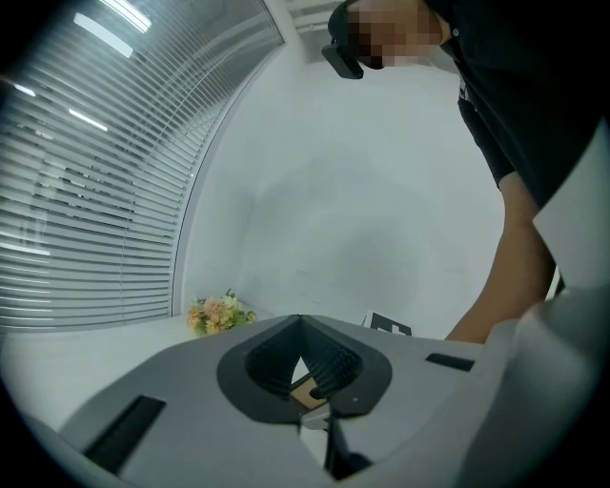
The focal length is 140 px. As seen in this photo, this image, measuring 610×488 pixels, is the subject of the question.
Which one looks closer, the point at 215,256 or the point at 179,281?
the point at 179,281

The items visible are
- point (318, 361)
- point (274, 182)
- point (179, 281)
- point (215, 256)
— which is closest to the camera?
point (318, 361)

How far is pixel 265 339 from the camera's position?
0.071 meters

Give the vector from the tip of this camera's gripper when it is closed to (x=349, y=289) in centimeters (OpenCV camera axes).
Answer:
(16.6, 11.9, 41.3)

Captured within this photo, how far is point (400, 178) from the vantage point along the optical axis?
48.8 cm

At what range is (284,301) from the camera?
1.966ft

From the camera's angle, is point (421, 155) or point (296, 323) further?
point (421, 155)

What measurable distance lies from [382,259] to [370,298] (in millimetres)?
154

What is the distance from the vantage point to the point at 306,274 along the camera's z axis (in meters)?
0.579

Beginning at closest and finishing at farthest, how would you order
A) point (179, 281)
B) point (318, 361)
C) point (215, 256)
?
point (318, 361)
point (179, 281)
point (215, 256)

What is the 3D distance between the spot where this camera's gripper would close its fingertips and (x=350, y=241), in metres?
0.464

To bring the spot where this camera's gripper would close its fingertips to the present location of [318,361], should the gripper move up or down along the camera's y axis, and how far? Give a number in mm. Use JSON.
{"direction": "down", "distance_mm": 27}

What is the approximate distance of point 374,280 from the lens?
49.7 cm

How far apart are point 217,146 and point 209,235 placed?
34.2 centimetres

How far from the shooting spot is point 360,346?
0.063 metres

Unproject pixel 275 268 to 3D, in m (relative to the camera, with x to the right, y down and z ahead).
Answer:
(-0.124, 0.106, 0.623)

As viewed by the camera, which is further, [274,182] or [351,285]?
[274,182]

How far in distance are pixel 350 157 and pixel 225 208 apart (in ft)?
1.885

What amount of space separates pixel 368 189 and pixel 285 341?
1.944 feet

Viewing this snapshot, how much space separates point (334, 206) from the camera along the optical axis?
56.6 centimetres

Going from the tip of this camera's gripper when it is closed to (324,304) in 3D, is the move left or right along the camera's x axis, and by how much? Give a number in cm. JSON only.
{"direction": "right", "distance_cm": 7.4}

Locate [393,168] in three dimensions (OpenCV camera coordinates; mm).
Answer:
(369, -316, 499)

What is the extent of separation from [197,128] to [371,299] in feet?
2.830

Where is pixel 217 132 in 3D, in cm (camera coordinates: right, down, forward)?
(-31.9, -41.3, 40.5)

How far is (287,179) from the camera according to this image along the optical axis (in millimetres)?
641

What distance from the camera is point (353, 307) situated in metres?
0.512

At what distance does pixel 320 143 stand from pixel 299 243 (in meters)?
0.491
